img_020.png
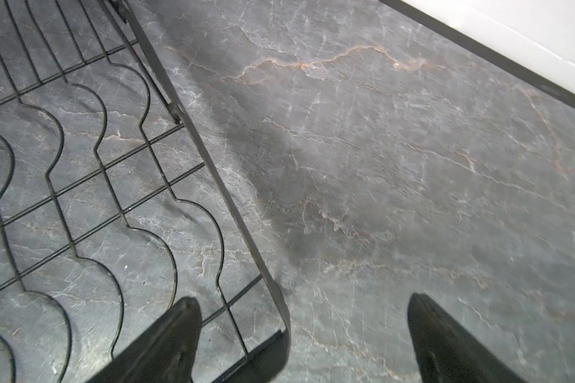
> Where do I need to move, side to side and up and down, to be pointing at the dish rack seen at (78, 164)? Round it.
Left by 7 inches / up by 0 inches
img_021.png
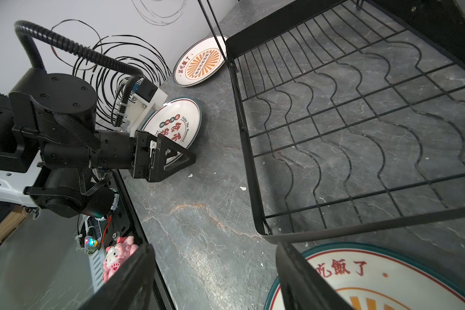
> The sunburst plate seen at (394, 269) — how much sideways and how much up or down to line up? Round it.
Right by 7 inches / down by 4 inches
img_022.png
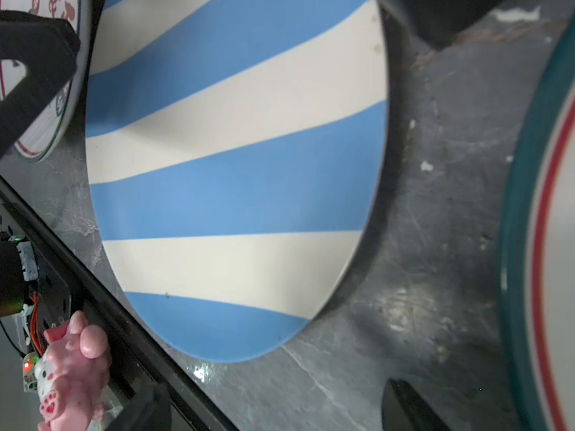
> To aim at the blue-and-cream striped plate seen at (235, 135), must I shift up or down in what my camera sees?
Up
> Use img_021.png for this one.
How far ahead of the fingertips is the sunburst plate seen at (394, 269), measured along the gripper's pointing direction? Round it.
Approx. 2 inches
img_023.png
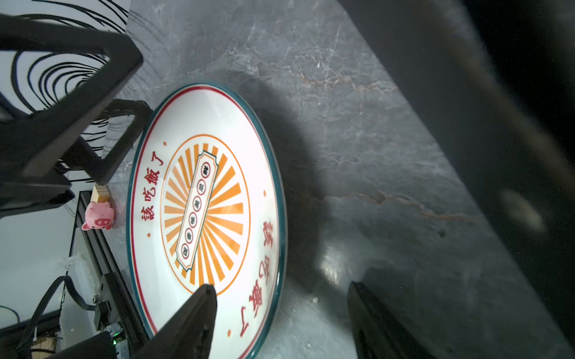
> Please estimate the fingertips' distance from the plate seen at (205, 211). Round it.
Approx. 4 inches
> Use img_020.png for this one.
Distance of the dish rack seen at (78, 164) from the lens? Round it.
Approx. 8 inches
